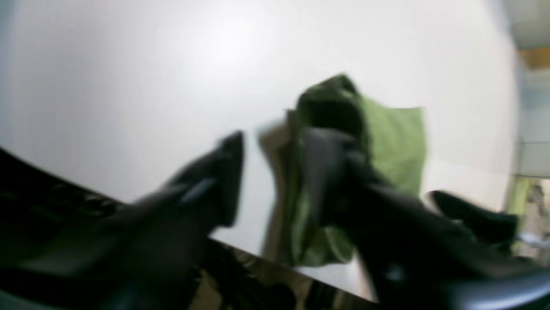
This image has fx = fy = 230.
How far back is the point at (285, 193) relative to the point at (23, 67), as seen by the camera?
10.2 centimeters
